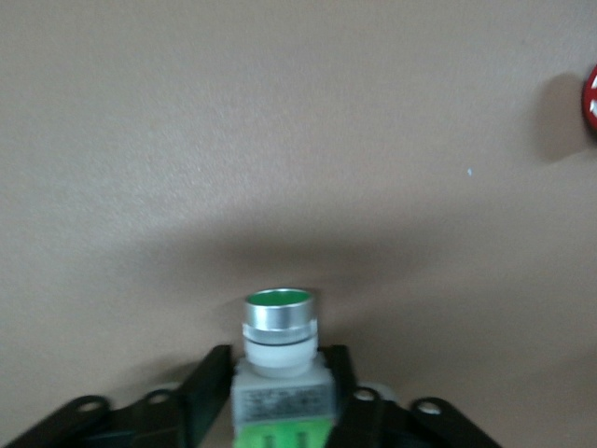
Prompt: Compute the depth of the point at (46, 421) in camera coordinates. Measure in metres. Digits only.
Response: 0.101

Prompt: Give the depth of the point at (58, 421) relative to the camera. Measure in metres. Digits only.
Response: 0.101

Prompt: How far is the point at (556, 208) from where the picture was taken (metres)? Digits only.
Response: 0.165

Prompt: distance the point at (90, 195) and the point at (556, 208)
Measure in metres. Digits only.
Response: 0.202

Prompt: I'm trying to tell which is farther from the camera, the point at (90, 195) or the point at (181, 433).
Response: point at (90, 195)

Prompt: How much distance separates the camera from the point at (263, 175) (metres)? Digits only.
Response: 0.148

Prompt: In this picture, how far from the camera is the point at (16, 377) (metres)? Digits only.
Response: 0.142

